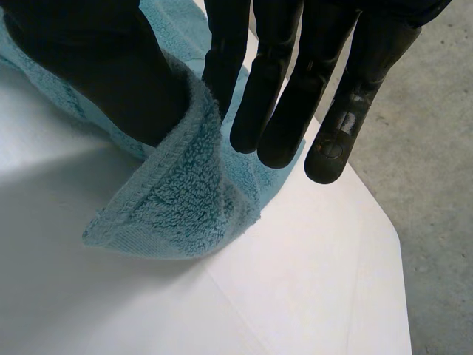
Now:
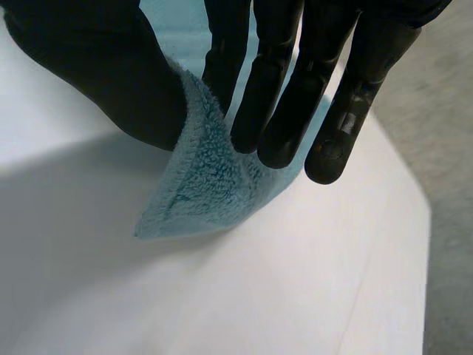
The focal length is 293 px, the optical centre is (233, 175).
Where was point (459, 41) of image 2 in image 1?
[407, 76]
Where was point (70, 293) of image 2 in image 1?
out of view
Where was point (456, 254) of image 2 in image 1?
[426, 281]
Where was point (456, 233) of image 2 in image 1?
[424, 259]
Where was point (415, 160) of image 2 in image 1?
[379, 189]
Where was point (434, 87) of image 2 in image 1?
[390, 119]
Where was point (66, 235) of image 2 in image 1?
out of view
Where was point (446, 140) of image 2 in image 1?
[405, 169]
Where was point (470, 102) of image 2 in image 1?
[423, 132]
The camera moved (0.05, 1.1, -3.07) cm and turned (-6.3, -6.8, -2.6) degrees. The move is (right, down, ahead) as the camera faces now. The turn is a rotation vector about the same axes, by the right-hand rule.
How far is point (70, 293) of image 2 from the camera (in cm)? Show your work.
In image 1: out of view, so can't triangulate
Depth by eye ≈ 14.0 cm
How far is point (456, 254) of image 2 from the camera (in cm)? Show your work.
In image 1: (426, 281)
Lens distortion: small
With the camera's turn undone = (426, 281) rotated by (6.3, 6.8, 2.6) degrees = (467, 263)
Disparity in x = 467 - 456 = 11 px
Pixels from centre = 467 - 233 = 234 px
Depth = (focal length * move right - pixels from centre * move ahead) / disparity = (293 * 0.05 - 234 * (-3.07)) / 11 = (14.65 - (-718.38)) / 11 = 733.03 / 11 = 66.6 cm
